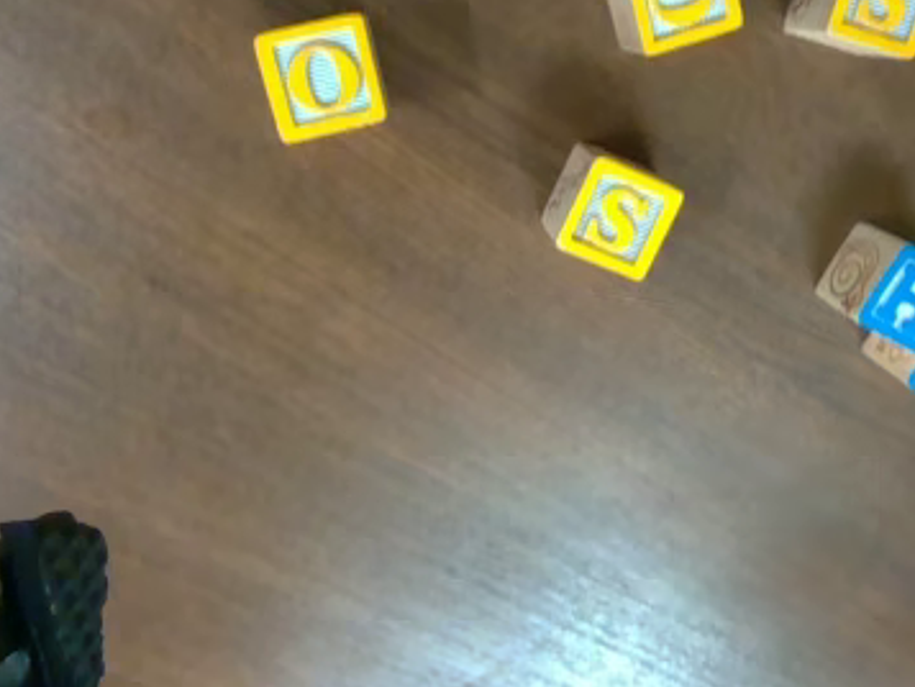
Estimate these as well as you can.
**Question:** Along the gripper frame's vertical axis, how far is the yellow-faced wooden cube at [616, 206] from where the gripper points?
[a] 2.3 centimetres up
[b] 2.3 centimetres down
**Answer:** b

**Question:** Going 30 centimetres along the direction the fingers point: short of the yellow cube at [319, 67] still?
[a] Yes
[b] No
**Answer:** b

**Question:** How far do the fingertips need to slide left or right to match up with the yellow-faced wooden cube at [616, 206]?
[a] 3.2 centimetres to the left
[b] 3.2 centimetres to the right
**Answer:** b

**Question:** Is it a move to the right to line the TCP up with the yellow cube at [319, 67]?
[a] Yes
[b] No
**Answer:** b

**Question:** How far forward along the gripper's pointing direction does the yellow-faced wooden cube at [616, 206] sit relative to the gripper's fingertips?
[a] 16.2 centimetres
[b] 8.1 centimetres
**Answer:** a

